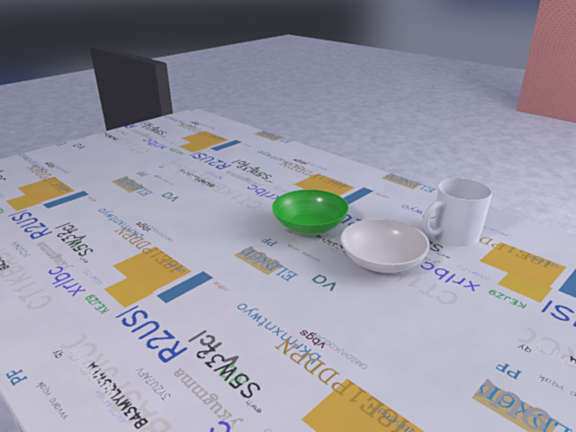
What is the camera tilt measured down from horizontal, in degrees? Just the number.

29

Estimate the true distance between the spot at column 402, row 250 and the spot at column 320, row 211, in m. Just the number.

0.16

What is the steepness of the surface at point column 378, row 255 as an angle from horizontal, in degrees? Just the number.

0

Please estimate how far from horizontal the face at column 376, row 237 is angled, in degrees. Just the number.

37

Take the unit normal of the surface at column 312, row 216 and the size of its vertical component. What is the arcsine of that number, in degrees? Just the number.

88

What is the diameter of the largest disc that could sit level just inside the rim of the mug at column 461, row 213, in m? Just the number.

0.07

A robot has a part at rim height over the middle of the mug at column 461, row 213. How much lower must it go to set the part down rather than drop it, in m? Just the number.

0.08

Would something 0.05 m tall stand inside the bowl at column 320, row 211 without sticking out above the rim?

No.

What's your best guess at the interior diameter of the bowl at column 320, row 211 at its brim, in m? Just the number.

0.12

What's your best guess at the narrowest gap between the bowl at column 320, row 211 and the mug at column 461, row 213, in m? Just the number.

0.11

